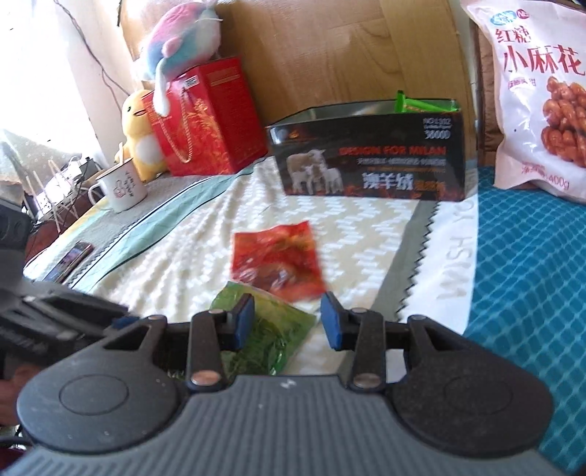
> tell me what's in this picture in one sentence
a black gripper reaches over a table with a striped cloth, where there's a dark green packet, a red packet, a black open box, a white mug, a red box-like bag and some plush toys.
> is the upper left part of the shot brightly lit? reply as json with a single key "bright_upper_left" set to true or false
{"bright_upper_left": true}
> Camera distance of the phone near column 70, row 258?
~34.9 centimeters
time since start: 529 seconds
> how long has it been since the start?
it's been 529 seconds since the start.
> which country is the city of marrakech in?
morocco
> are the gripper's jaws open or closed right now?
open, jaws apart
